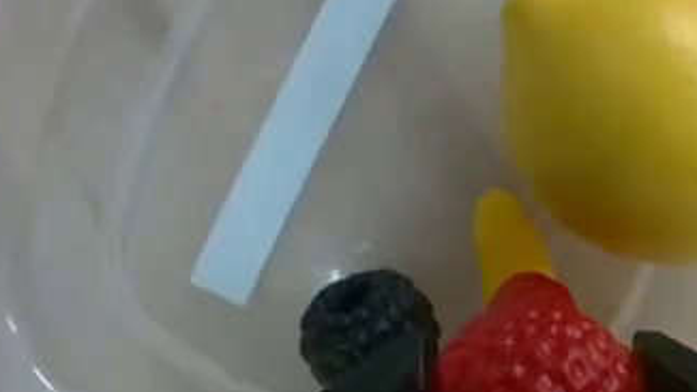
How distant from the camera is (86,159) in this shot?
152 millimetres

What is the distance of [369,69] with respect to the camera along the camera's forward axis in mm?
143

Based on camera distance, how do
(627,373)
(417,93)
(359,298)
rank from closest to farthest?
(627,373) < (359,298) < (417,93)

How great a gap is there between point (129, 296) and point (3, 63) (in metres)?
0.05

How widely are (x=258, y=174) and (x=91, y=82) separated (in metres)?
0.04

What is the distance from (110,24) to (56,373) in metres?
0.07

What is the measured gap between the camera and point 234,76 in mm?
148

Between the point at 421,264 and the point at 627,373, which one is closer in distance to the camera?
the point at 627,373

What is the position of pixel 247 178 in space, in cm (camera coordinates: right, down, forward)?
(-1.9, -0.3, 14.4)

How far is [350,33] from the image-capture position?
0.471ft

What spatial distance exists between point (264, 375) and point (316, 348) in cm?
2.4

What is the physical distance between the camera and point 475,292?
136 mm

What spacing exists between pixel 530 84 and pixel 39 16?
0.11 metres

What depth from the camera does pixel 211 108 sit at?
0.487 ft

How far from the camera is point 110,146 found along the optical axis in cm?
15.2

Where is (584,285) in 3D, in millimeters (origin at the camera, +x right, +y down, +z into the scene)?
(48, 18, 135)

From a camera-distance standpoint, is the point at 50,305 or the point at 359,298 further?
the point at 50,305

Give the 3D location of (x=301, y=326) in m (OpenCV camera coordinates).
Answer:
(-0.008, 0.023, 0.127)

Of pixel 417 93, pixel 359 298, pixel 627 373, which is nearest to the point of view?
pixel 627 373

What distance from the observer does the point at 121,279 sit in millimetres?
148

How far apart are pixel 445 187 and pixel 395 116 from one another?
1.7 centimetres

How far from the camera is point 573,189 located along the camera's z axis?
0.336ft

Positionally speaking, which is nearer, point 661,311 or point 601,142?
point 601,142
